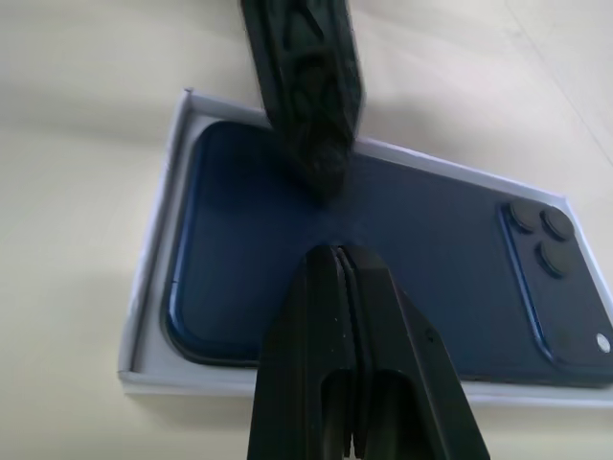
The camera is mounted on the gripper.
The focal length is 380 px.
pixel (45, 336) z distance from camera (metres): 0.10
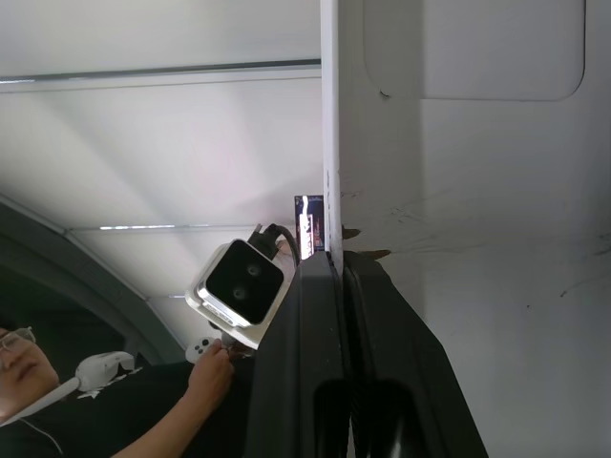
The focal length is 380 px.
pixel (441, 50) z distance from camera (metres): 0.13
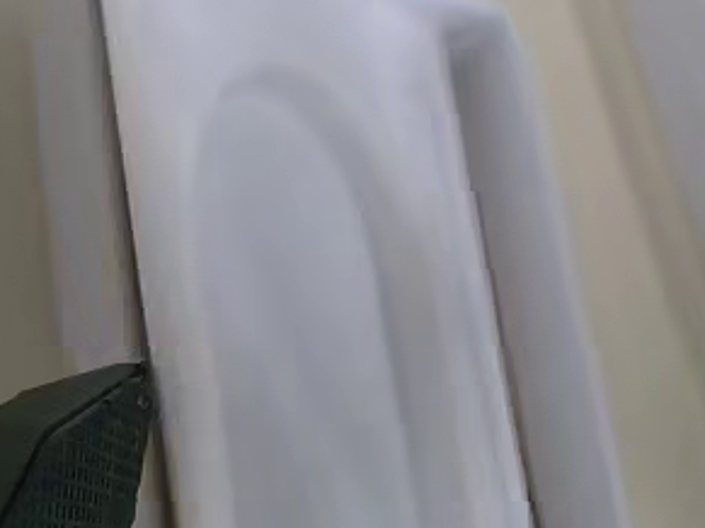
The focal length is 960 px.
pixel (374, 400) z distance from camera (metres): 0.14
